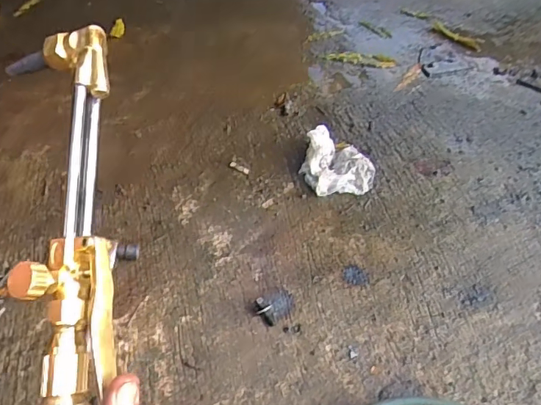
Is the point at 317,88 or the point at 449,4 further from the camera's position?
the point at 449,4

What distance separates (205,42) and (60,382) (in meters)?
1.049

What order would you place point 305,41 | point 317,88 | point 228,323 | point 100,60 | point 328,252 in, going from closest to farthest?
point 100,60, point 228,323, point 328,252, point 317,88, point 305,41

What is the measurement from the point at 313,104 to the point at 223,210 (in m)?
0.340

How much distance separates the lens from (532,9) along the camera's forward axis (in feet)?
3.781

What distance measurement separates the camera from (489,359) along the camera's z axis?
0.596 metres

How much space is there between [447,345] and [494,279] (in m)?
0.136

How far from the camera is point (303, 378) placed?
60.4cm

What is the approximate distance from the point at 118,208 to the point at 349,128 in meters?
0.468

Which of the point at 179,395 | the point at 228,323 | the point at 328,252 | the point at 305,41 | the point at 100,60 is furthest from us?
the point at 305,41

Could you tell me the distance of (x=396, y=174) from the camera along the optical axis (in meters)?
0.829

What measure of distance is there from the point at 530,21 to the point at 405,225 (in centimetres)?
75.1

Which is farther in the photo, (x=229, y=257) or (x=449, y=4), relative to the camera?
(x=449, y=4)

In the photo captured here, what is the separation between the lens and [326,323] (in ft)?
2.143

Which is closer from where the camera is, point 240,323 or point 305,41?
point 240,323

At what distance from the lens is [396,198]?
0.792 m

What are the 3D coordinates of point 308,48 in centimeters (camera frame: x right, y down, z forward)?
(9.5, -38.4, 113.7)

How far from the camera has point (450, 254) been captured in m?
0.705

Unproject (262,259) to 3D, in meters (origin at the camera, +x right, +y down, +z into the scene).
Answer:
(-0.013, 0.091, 0.732)

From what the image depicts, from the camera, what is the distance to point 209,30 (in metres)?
1.240

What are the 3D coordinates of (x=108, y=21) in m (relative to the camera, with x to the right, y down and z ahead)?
(-0.441, -0.495, 1.275)

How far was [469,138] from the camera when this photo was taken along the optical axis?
34.16 inches

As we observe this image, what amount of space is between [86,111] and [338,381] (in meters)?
0.457
